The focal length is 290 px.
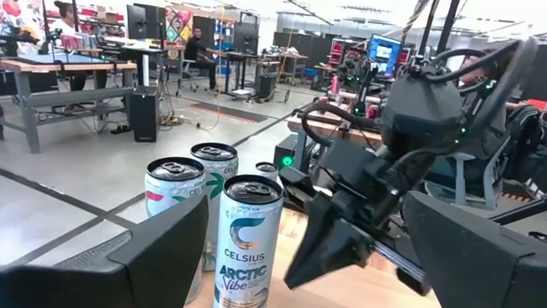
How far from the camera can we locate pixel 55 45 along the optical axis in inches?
119.18

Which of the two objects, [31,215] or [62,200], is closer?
[31,215]

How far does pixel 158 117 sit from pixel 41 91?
1164 millimetres

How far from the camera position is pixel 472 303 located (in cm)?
7.2

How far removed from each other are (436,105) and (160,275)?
0.251 m

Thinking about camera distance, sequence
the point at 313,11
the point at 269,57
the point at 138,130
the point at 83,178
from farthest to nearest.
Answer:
the point at 269,57 > the point at 313,11 > the point at 138,130 > the point at 83,178

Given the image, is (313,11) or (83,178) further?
(313,11)

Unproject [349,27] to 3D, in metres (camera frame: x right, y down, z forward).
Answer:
(1.339, -2.238, 5.055)

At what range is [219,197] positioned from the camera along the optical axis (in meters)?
0.324

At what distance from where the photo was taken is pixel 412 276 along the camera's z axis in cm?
23.8

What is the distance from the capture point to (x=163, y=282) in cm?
7.4

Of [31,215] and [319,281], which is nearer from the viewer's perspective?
[319,281]

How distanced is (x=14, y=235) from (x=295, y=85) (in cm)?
498.9

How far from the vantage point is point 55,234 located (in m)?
1.807

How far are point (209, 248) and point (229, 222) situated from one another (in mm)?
184

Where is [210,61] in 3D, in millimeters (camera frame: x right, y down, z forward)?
(-1225, -1807, 5672)

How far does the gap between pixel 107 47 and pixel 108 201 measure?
2129 mm

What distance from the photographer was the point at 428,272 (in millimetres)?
90

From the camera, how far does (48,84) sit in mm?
2981

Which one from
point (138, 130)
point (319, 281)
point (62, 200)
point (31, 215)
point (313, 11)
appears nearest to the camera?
point (319, 281)

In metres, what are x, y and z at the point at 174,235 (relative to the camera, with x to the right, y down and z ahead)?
(-0.027, 0.022, 0.079)

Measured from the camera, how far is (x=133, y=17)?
13.762 ft

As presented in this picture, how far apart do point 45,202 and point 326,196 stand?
2.505 meters
